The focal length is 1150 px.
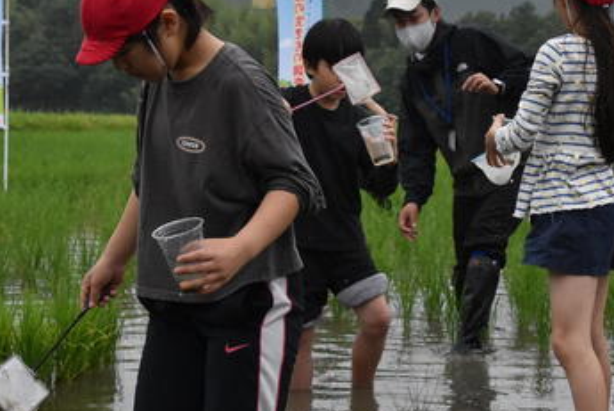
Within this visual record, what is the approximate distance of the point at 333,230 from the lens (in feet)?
12.0

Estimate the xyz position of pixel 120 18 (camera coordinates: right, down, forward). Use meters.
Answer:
(-0.33, -0.33, 2.06)

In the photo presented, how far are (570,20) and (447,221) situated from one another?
5.03m

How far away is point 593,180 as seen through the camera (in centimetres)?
293

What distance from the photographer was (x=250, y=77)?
217 centimetres

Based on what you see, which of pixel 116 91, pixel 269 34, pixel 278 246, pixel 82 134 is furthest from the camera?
pixel 269 34

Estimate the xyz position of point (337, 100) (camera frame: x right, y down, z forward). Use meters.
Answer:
(0.10, -0.34, 3.69)

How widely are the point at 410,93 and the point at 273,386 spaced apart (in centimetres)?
271

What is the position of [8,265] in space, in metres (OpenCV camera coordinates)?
(-1.57, 0.32, 6.21)

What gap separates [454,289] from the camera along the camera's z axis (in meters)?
5.11

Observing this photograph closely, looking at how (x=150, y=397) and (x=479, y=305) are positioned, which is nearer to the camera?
(x=150, y=397)

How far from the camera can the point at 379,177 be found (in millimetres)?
3639

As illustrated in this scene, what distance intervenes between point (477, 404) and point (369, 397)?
383 millimetres

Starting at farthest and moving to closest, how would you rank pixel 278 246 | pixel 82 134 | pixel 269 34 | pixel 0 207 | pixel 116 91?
1. pixel 269 34
2. pixel 116 91
3. pixel 82 134
4. pixel 0 207
5. pixel 278 246

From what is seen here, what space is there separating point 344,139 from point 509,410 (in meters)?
1.09

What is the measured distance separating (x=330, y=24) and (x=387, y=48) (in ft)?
196

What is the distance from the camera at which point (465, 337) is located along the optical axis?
15.5 ft

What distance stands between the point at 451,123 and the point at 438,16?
0.43 metres

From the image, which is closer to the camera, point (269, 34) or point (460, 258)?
point (460, 258)

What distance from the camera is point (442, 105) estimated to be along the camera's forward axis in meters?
4.62

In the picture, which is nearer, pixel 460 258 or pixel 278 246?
pixel 278 246

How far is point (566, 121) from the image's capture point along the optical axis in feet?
9.63

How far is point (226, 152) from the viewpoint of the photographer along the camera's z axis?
2.17 m
